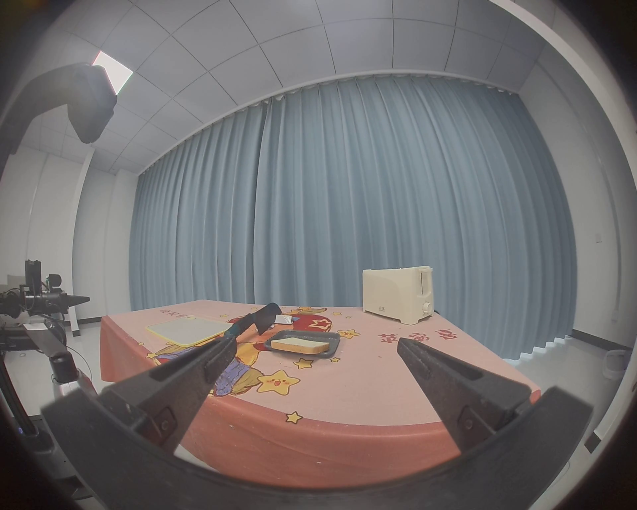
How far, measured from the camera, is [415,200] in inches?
43.06

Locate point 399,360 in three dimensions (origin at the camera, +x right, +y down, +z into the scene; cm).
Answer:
(14.6, 19.2, 26.4)

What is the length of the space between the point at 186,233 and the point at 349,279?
1.812 m

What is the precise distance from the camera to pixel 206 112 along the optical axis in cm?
151.1

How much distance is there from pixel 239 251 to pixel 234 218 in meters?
0.305

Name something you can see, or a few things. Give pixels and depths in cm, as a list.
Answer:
- toaster [398, 294]: 46.5 cm
- bread [300, 345]: 30.4 cm

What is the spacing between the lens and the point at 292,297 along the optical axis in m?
1.300

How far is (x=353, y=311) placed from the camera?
0.627 meters

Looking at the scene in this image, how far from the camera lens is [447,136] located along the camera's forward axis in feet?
3.377

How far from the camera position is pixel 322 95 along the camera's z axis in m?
1.333

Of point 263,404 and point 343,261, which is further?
point 343,261

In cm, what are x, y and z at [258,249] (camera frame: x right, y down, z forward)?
(-47.9, -3.9, 134.3)

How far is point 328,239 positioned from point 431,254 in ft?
2.377

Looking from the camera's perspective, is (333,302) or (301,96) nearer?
(333,302)

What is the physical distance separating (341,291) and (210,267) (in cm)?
126.9

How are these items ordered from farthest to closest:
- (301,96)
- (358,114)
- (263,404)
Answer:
(301,96) > (358,114) > (263,404)

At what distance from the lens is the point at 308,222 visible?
1273 mm

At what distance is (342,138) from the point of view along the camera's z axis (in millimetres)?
1258
